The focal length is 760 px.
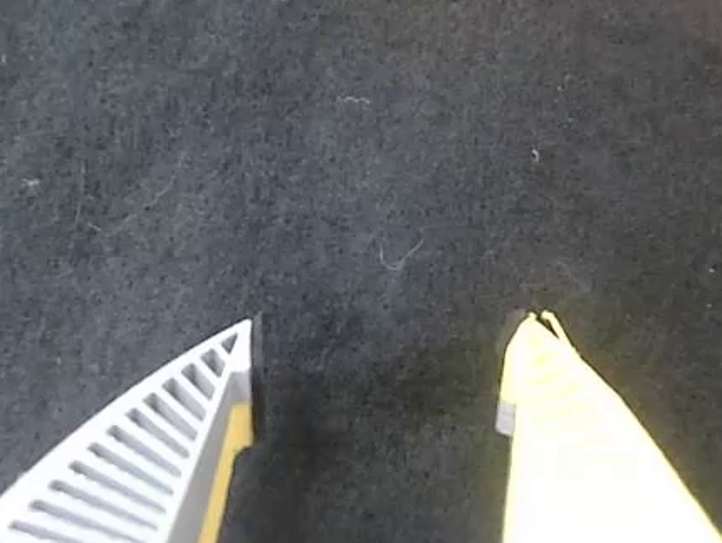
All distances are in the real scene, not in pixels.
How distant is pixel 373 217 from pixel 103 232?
0.049 meters

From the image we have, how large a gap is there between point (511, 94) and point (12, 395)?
10.4cm

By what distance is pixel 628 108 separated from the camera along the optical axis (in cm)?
14.4

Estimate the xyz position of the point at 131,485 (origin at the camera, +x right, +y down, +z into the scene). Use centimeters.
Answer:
(-2.7, 2.5, 8.9)

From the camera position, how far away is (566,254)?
14.1 centimetres

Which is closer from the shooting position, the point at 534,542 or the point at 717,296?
the point at 534,542

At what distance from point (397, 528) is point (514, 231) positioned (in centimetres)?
5.6

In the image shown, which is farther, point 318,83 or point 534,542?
point 318,83

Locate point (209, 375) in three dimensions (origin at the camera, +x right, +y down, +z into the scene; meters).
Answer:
(-0.022, 0.015, 0.109)

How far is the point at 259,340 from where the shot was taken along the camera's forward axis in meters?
0.135

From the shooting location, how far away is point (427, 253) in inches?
5.47

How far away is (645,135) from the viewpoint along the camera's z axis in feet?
0.472

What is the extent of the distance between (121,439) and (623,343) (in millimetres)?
89

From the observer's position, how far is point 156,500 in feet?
0.287

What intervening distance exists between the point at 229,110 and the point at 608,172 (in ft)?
0.230

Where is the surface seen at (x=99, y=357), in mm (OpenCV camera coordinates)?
(-46, 15, 133)

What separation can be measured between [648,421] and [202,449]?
0.274 ft

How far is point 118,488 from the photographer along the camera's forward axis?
89mm

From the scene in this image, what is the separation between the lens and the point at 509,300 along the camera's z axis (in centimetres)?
14.0

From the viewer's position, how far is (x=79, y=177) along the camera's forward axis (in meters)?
0.135

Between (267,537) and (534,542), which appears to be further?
(267,537)
